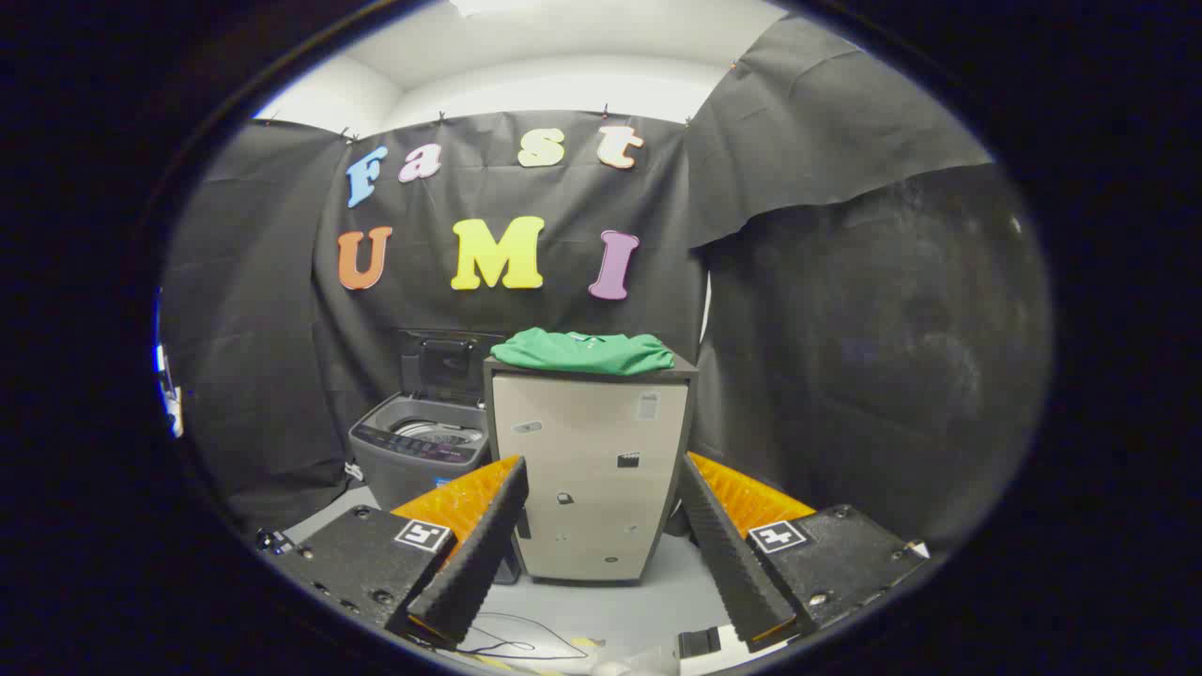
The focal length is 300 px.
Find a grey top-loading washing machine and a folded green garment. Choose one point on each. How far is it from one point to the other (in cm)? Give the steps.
Grey top-loading washing machine: at (420, 449), depth: about 56.1 cm
Folded green garment: at (583, 351), depth: about 57.0 cm
Gap across the image: about 47.6 cm
Depth gap = 57.0 - 56.1 = 0.9 cm
Total distance = sqrt(gap across the image^2 + depth gap^2) = sqrt(47.6^2 + 0.9^2) = 47.6 cm
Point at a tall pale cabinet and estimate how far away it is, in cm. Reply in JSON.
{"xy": [587, 470], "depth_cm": 55.7}
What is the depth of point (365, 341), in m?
1.013
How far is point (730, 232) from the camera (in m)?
0.774
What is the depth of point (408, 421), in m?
0.741
